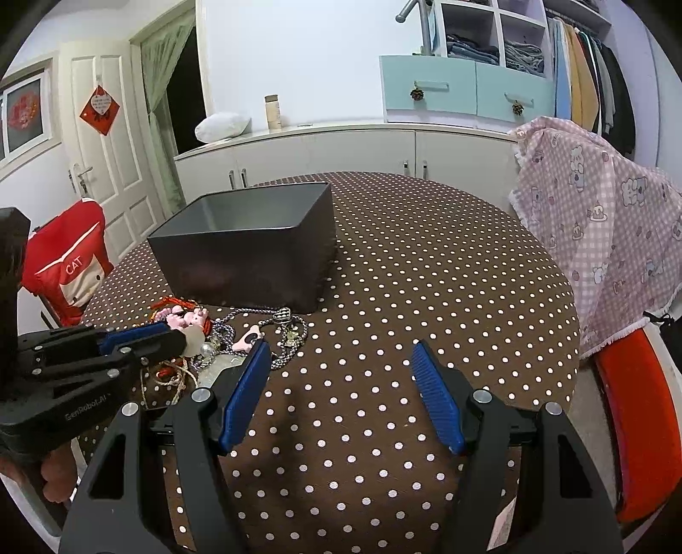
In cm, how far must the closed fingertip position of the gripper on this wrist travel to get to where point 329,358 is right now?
3.0

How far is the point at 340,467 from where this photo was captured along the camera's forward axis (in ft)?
0.335

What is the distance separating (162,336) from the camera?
0.431ft

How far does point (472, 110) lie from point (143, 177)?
2.285 meters

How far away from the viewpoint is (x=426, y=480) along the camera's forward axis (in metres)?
0.091

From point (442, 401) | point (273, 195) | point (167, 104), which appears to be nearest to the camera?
point (442, 401)

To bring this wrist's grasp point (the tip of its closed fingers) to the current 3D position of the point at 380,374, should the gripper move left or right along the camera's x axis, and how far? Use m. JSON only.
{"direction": "right", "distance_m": 0.022}

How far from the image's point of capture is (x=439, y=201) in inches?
13.38

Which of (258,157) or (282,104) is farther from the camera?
(282,104)

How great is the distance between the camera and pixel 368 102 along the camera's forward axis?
114.6 centimetres

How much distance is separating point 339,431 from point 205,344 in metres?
0.104

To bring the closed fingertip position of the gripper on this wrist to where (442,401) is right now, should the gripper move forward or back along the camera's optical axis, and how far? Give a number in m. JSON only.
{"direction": "back", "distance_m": 0.053}

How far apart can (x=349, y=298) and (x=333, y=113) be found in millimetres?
1363

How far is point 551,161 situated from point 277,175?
3.454 feet

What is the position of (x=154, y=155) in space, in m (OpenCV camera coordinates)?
(-1.589, -1.053, 1.662)

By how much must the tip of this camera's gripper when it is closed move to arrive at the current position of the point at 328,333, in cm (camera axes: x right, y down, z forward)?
(-0.9, 0.0, 4.2)

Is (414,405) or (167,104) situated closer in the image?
(414,405)

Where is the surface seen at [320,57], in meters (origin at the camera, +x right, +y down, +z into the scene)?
(-0.104, -1.161, 1.026)

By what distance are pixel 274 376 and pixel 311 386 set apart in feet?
0.079

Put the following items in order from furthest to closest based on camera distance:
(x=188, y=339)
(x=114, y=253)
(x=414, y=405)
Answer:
(x=114, y=253) > (x=188, y=339) > (x=414, y=405)

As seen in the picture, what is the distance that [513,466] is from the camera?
0.084m

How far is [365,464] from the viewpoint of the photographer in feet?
0.336

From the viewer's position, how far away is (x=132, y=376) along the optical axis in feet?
0.305

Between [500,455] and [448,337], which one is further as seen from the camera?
[448,337]

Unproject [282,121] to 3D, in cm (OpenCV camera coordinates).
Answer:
(-33.0, -89.8, 129.3)

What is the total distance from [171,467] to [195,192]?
53.21 inches

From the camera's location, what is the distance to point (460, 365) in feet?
0.461
